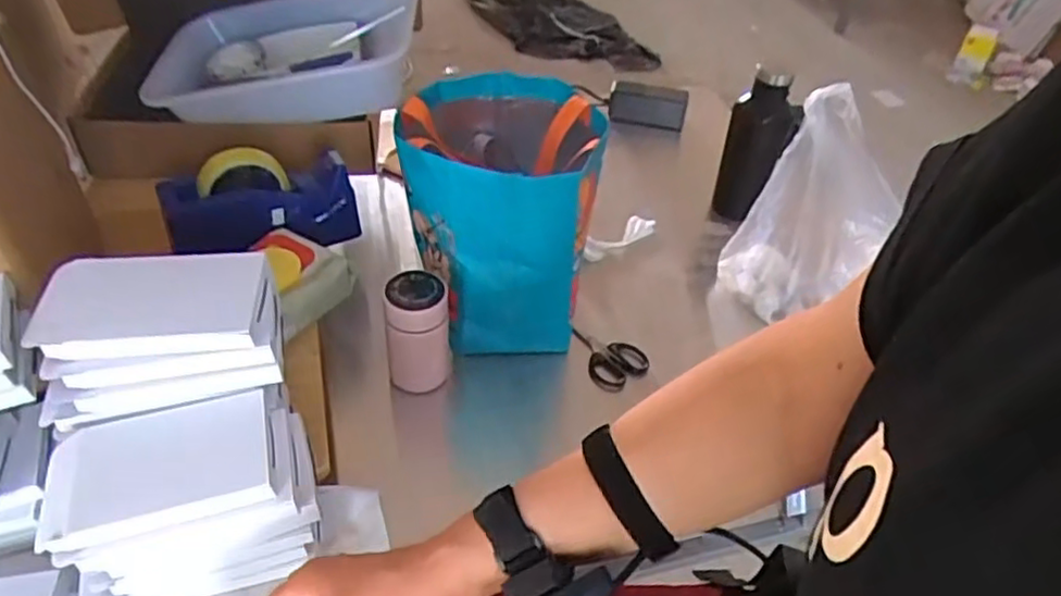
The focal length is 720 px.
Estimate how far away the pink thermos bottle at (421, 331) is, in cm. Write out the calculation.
Opposite edges: (411, 269), (419, 394)
True span ≈ 13.1 cm
Span in pixels = √((419 − 411)² + (394 − 269)²) = 125 px
Distance = focal length × true span ÷ span in pixels = 720 × 13.1 ÷ 125 = 75.5 cm
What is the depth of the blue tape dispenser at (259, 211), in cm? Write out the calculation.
Opposite edges: (166, 227), (355, 194)
True span ≈ 21.5 cm
Span in pixels = √((355 − 166)² + (227 − 194)²) = 192 px
Distance = focal length × true span ÷ span in pixels = 720 × 21.5 ÷ 192 = 80.6 cm
